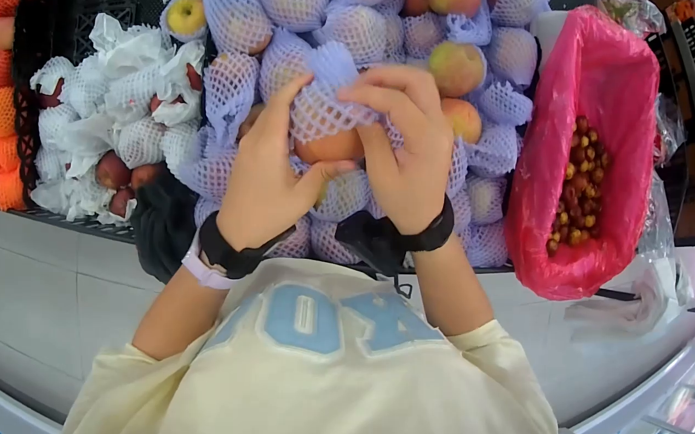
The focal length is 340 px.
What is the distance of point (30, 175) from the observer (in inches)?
15.49

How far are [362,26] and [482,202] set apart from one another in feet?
0.964

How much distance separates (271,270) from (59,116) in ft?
1.432

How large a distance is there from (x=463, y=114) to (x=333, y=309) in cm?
29.2

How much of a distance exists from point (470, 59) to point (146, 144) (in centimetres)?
47.7

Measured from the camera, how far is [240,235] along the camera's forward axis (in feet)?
0.837

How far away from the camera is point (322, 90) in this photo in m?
0.236

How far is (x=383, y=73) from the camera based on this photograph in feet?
0.739

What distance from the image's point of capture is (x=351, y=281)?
35.5 centimetres

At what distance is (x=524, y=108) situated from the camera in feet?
1.257

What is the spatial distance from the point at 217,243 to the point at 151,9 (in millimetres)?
437

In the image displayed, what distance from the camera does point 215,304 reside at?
295mm

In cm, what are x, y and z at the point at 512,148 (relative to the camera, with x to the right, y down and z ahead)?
(21.2, -7.6, 38.4)

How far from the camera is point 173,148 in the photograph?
0.419 metres

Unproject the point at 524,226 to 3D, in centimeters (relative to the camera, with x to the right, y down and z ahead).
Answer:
(25.3, 2.2, 43.2)

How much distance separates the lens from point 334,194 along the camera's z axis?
0.407 m

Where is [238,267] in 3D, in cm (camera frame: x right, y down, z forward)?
(-9.0, 4.4, 27.1)
